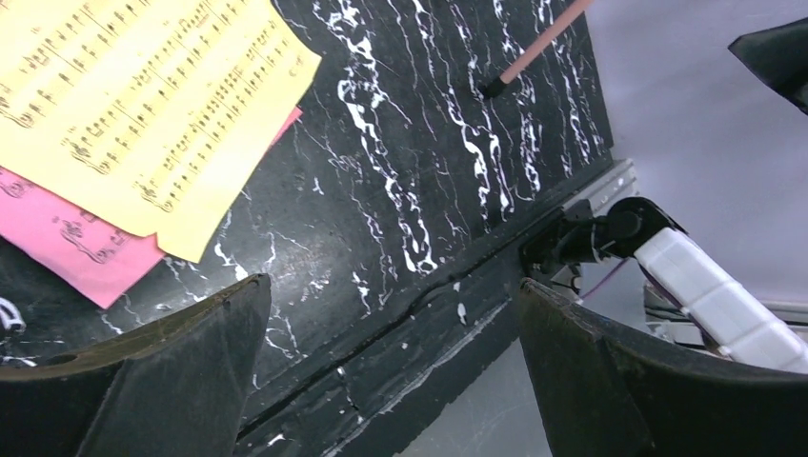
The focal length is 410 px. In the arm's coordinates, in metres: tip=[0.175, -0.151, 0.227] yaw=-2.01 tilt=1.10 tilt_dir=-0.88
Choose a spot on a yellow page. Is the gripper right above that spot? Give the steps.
Yellow page: at (152, 86)
Where the gripper would land: (212, 268)
Offset right in the picture ≈ -0.049 m
Offset up in the picture ≈ 0.119 m
Picture right, in the arm's axes = (cos(yaw), sin(yaw)) = (cos(-2.01), sin(-2.01)) = (-0.425, -0.905)
Picture up, in the arm's axes = (-sin(yaw), cos(yaw)) = (0.905, -0.425)
Move = offset right × picture right + offset up × picture up = -0.049 × (-0.425, -0.905) + 0.119 × (0.905, -0.425) = (0.129, -0.006) m
Goal = tip + move = (0.175, -0.151) + (0.129, -0.006) = (0.304, -0.157) m
Distance to move = √(0.129² + (-0.006)²) = 0.129 m
Lined up (within 0.02 m)? 0.129 ≥ 0.02, so no
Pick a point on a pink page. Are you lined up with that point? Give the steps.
Pink page: at (99, 257)
Where the gripper would land: (212, 268)
Offset right in the picture ≈ -0.074 m
Offset up in the picture ≈ 0.009 m
Picture right, in the arm's axes = (cos(yaw), sin(yaw)) = (cos(-2.01), sin(-2.01)) = (-0.425, -0.905)
Picture up, in the arm's axes = (-sin(yaw), cos(yaw)) = (0.905, -0.425)
Move = offset right × picture right + offset up × picture up = -0.074 × (-0.425, -0.905) + 0.009 × (0.905, -0.425) = (0.040, 0.063) m
Goal = tip + move = (0.175, -0.151) + (0.040, 0.063) = (0.215, -0.088) m
Distance to move = √(0.040² + 0.063²) = 0.075 m
Lined up (within 0.02 m)? 0.075 ≥ 0.02, so no
